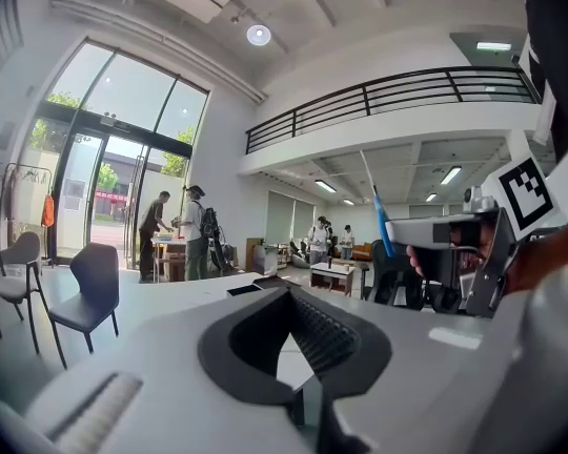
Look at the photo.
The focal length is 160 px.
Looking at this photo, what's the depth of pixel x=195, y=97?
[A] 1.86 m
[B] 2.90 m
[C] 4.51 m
B
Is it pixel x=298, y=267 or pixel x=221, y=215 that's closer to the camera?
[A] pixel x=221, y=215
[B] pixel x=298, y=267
A
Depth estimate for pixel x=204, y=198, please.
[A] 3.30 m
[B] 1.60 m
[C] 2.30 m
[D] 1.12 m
A
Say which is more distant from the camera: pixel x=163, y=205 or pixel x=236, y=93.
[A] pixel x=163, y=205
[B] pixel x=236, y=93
B
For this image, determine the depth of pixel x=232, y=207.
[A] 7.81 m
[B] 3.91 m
B
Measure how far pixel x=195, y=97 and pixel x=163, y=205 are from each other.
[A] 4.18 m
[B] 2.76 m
B
